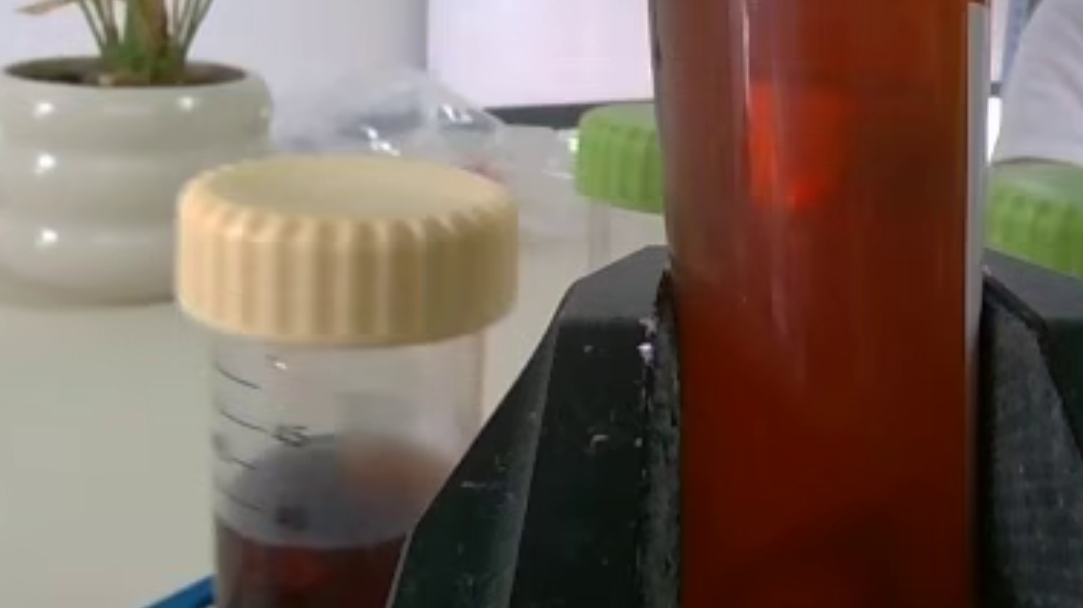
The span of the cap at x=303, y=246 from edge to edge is 33 millimeters.
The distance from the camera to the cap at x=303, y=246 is 107 millimeters.
